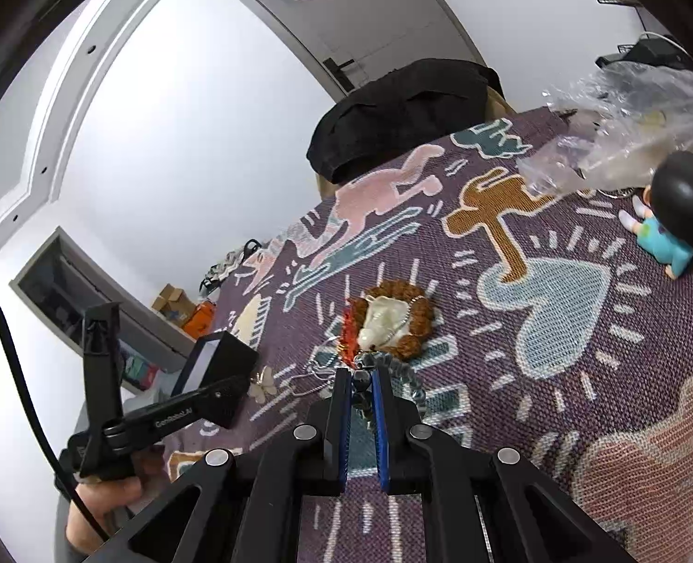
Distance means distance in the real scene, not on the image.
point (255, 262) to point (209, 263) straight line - 1.83 m.
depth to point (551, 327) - 0.16 m.
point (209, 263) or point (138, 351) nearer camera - Point (209, 263).
